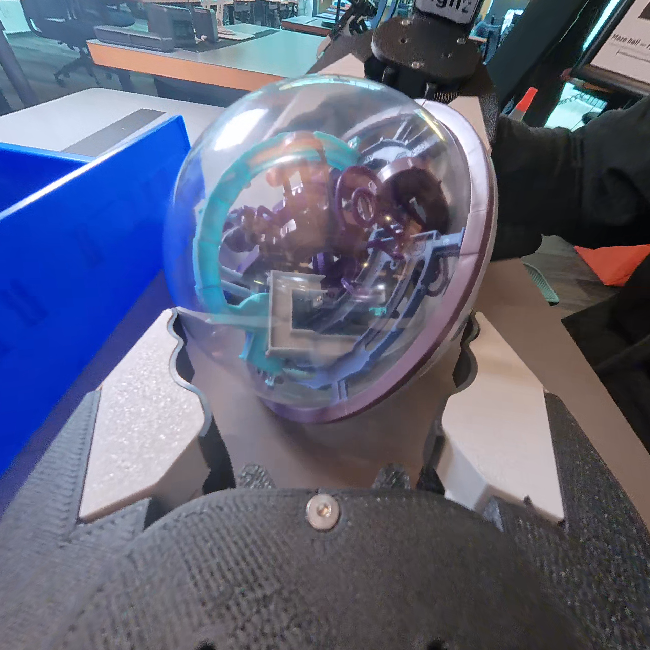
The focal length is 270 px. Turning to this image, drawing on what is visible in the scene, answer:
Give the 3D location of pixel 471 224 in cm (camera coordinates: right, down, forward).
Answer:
(4.9, -3.3, 9.1)

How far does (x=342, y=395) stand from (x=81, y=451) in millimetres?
74

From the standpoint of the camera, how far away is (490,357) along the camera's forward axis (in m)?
0.094

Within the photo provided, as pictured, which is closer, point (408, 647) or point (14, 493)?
point (408, 647)

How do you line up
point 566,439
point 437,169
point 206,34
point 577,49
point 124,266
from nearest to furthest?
point 566,439 < point 437,169 < point 124,266 < point 206,34 < point 577,49

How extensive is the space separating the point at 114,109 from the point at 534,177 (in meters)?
0.691

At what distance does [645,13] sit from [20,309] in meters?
0.958

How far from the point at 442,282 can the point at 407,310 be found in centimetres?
1.5

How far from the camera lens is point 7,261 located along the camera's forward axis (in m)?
0.118

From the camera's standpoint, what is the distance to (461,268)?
0.292 ft

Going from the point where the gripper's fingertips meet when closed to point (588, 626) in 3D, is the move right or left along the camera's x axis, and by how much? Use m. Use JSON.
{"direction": "right", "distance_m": 0.040}

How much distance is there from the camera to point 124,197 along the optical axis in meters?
0.180

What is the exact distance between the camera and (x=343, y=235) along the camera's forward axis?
10.2cm

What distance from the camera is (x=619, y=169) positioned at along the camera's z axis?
0.276 meters

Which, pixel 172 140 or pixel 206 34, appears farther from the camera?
pixel 206 34

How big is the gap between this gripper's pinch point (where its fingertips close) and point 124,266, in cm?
15.2

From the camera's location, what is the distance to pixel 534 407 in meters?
0.075

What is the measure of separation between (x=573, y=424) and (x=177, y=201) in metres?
0.153

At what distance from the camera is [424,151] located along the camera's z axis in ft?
0.338

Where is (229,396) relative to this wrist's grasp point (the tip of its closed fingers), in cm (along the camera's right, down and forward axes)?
(-6.3, 6.2, 2.8)

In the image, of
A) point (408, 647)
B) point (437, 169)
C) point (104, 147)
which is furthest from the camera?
point (104, 147)

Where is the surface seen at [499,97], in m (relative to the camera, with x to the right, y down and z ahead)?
(0.551, -0.719, 0.861)

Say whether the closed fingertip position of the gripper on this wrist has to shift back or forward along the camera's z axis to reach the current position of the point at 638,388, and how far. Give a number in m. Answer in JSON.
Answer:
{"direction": "forward", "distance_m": 0.047}

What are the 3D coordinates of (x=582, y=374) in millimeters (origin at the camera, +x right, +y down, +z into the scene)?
(216, 42, 228)

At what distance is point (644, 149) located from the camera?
0.262 metres

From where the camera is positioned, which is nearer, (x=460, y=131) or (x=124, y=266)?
(x=460, y=131)

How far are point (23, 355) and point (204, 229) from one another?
0.119 m
